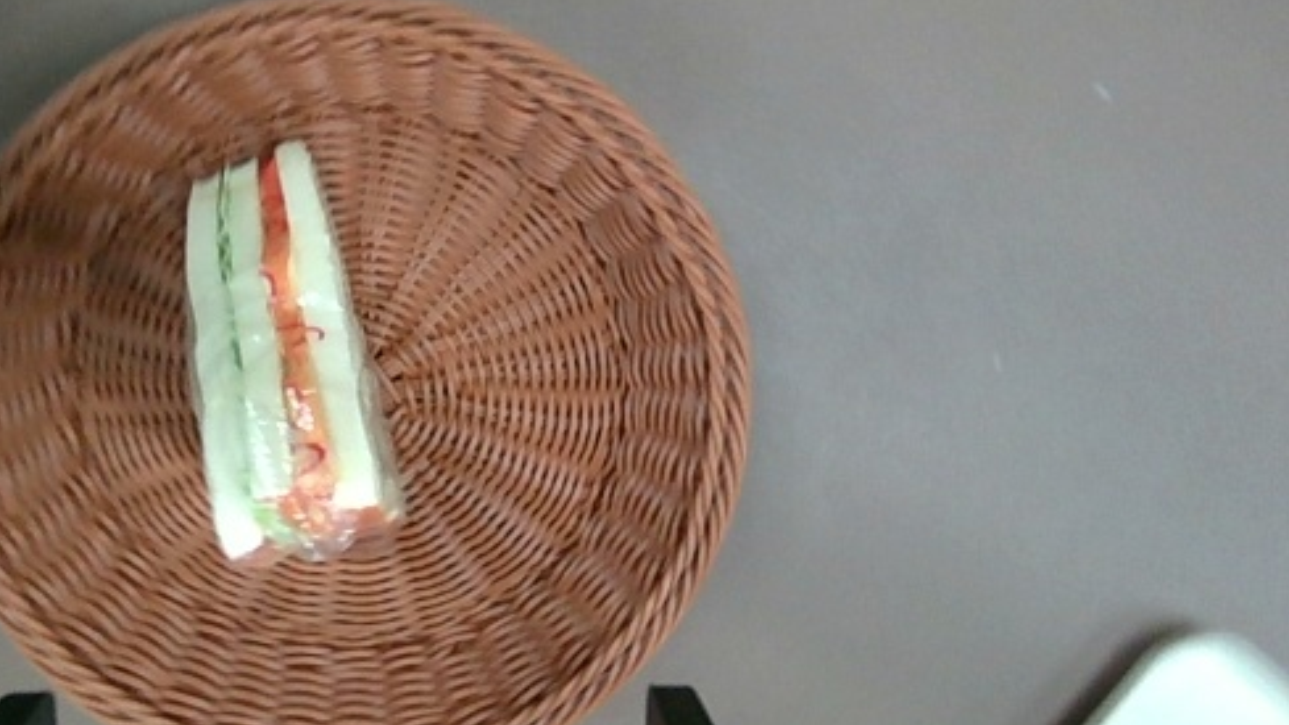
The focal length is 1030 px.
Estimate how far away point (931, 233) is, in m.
0.427
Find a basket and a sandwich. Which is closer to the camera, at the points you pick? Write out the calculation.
Basket: at (544, 578), depth ≈ 42.7 cm
Sandwich: at (293, 354), depth ≈ 31.9 cm
Comparison: 31.9 < 42.7
Closer: sandwich
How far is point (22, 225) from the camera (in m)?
0.361
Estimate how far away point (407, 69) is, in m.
0.368
